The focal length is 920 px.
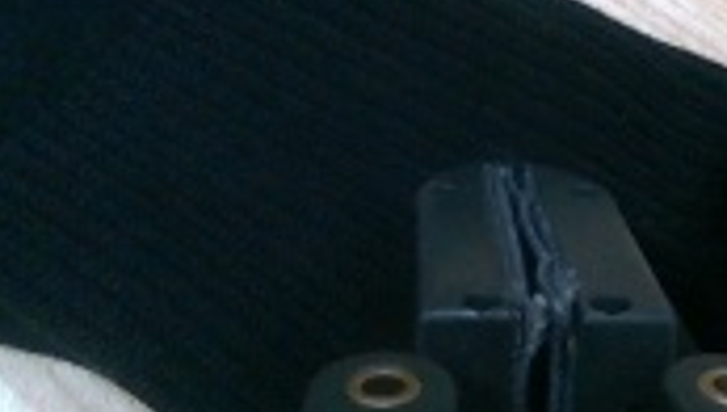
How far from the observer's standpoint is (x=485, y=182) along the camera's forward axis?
9.7cm

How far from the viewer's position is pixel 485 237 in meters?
0.086

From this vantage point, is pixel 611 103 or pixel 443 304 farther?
pixel 611 103

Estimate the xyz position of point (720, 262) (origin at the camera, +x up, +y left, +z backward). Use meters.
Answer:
(-0.006, -0.038, -0.095)

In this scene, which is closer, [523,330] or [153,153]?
[523,330]

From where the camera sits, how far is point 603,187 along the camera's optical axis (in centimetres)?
10.1

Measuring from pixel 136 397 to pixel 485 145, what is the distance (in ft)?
0.169

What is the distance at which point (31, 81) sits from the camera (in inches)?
4.27

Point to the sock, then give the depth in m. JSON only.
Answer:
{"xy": [157, 98], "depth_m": 0.108}

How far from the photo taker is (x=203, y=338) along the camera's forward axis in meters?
0.094

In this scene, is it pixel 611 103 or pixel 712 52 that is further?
pixel 712 52

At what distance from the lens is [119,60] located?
0.111m

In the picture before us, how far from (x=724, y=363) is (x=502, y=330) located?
1.8 cm

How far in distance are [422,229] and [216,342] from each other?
2.4cm

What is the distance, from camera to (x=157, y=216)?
100mm

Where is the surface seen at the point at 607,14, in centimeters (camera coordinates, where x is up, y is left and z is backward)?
(2.8, -3.6, -13.1)

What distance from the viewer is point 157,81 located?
0.359 feet
